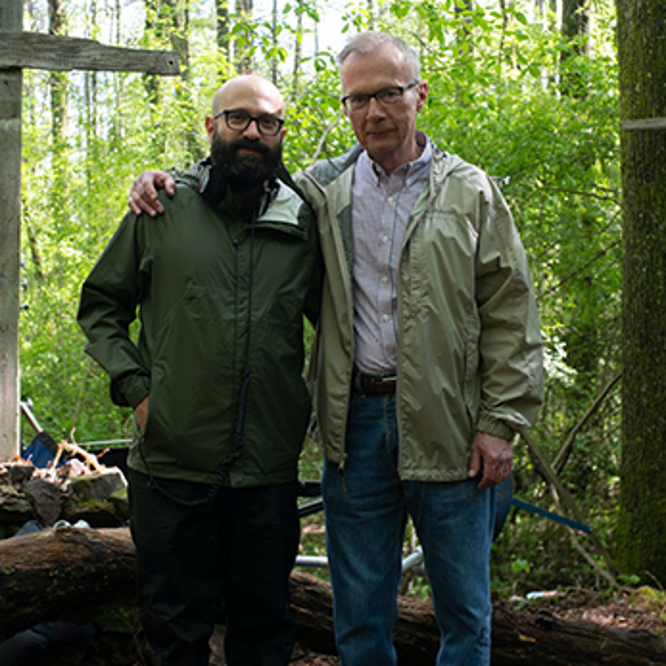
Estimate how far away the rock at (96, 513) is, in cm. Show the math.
Edge pixels: (61, 515), (122, 515)
True size ≈ 27.9 cm
Size in pixels = 122 − 61 = 61 px
Focal length ≈ 920 px
Depth = focal length × true size / size in pixels = 920 × 27.9 / 61 = 420.8 cm
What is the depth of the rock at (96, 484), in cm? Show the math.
Edge pixels: (67, 494), (125, 479)
True size ≈ 28.1 cm
Size in pixels = √((125 − 67)² + (494 − 479)²) = 60 px
Depth = focal length × true size / size in pixels = 920 × 28.1 / 60 = 430.9 cm
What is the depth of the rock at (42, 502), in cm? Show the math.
Edge pixels: (43, 479), (43, 526)
True size ≈ 21.8 cm
Size in pixels = 526 − 479 = 47 px
Depth = focal length × true size / size in pixels = 920 × 21.8 / 47 = 426.7 cm
